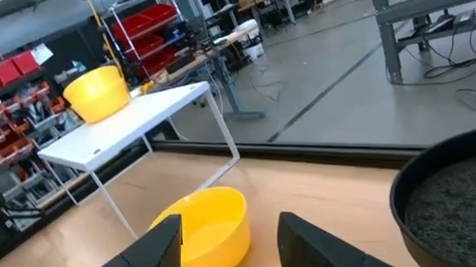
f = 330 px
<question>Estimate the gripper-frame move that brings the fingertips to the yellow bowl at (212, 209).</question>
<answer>Right by 9 mm, then down by 124 mm, then forward by 252 mm</answer>
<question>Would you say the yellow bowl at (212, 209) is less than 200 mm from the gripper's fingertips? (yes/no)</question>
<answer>No</answer>
